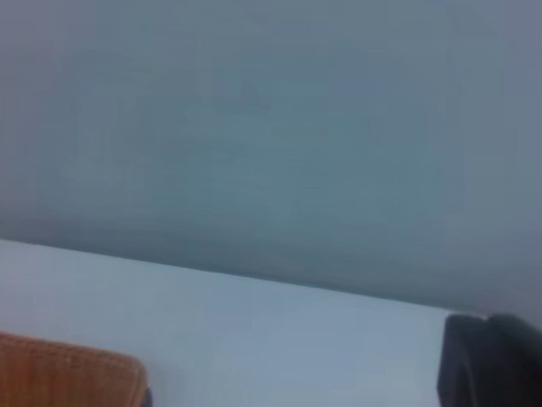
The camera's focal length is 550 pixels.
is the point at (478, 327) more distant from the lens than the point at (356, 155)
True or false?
False.

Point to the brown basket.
(61, 383)

